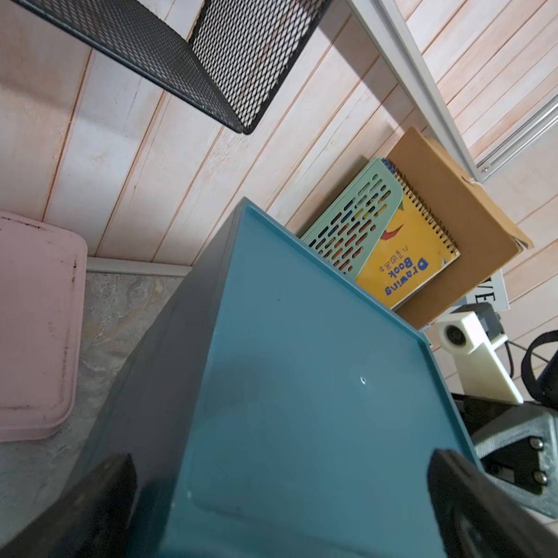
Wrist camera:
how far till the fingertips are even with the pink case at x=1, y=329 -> 14.5 cm ahead.
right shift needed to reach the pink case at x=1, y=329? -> no
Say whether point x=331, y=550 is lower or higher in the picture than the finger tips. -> In the picture, point x=331, y=550 appears lower than the finger tips.
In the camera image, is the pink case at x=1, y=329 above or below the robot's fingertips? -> The pink case at x=1, y=329 appears above the robot's fingertips in the camera image.
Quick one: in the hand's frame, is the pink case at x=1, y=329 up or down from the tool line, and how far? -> It's 5.4 cm down.
